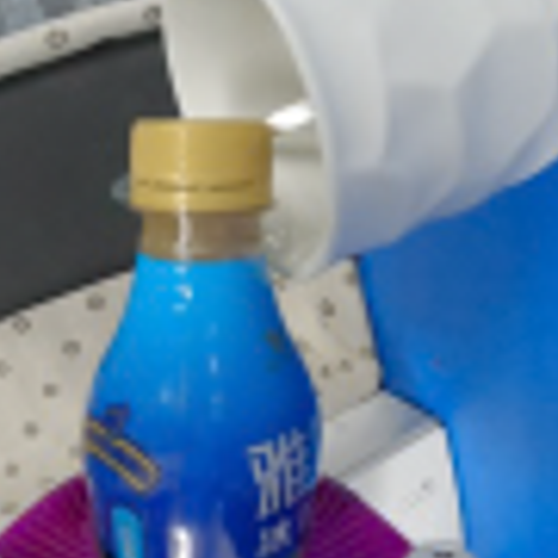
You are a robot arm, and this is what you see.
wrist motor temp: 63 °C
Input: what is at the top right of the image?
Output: a white ridged container, tipped over
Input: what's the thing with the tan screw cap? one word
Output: bottle
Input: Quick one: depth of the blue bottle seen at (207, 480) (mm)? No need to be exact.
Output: 89 millimetres.
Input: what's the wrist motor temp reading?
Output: 63 °C
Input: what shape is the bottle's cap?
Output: short cylinder
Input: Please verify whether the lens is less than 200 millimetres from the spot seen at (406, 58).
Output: Yes.
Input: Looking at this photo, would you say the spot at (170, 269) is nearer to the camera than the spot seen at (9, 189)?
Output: Yes.
